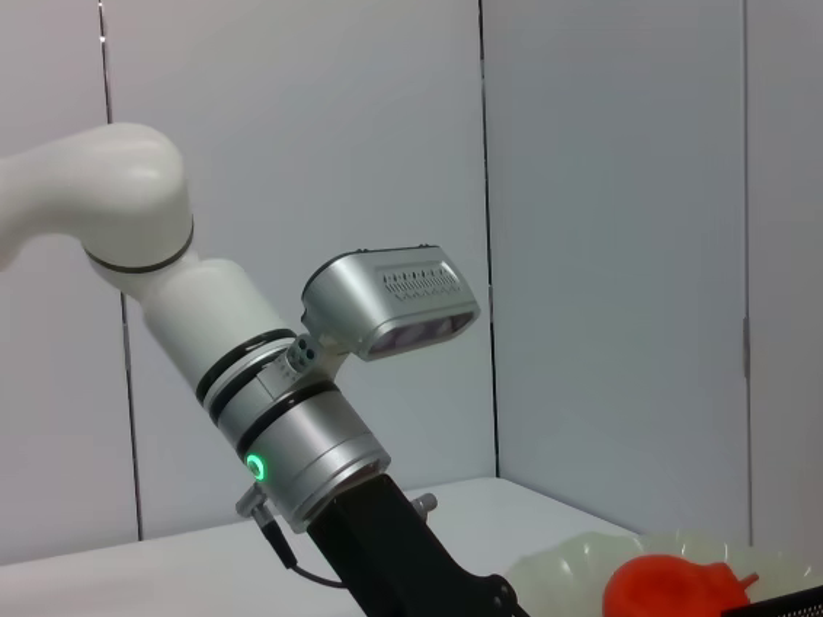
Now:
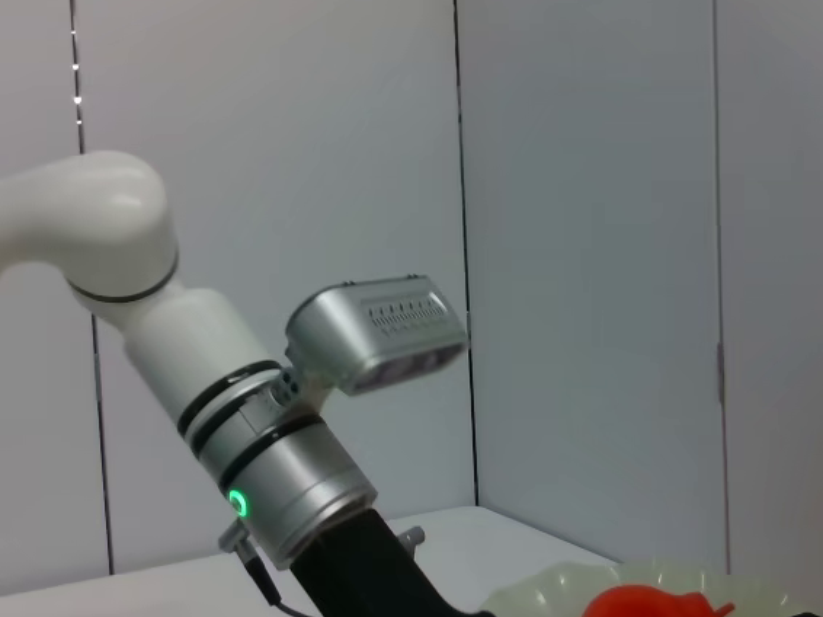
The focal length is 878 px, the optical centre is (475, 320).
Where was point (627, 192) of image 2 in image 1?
[653, 166]
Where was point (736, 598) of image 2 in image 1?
[760, 569]
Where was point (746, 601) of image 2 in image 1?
[770, 572]
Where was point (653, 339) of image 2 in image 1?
[678, 313]
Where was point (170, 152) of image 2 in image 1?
[196, 123]
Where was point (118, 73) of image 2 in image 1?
[144, 44]
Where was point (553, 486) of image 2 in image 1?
[574, 459]
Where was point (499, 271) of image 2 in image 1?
[522, 245]
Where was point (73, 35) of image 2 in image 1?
[100, 7]
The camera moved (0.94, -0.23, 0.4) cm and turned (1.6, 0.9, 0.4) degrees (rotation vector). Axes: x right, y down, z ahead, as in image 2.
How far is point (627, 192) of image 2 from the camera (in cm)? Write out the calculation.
Same point in image 1: (653, 166)
Lens distortion: small
Corrected for the turn = (653, 166) rotated by (-1.6, -0.9, -0.4) degrees = (637, 190)
Disparity in x = 637 − 627 = 10 px
Pixels from centre = 637 − 475 = 162 px
Depth = (focal length × move right − pixels from centre × move ahead) ÷ disparity = (878 × 0.94 − 162 × 0.4) ÷ 10 = (825.32 − 64.8) ÷ 10 = 760.52 ÷ 10 = 76.1 cm
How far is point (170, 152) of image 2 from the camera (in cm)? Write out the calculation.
Same point in image 1: (196, 123)
Lens distortion: small
Corrected for the turn = (196, 123) rotated by (-1.6, -0.9, -0.4) degrees = (181, 150)
Disparity in x = 181 − 170 = 11 px
Pixels from centre = 181 − 475 = -294 px
Depth = (focal length × move right − pixels from centre × move ahead) ÷ disparity = (878 × 0.94 − (-294) × 0.4) ÷ 11 = (825.32 − (-117.6)) ÷ 11 = 942.92 ÷ 11 = 85.7 cm
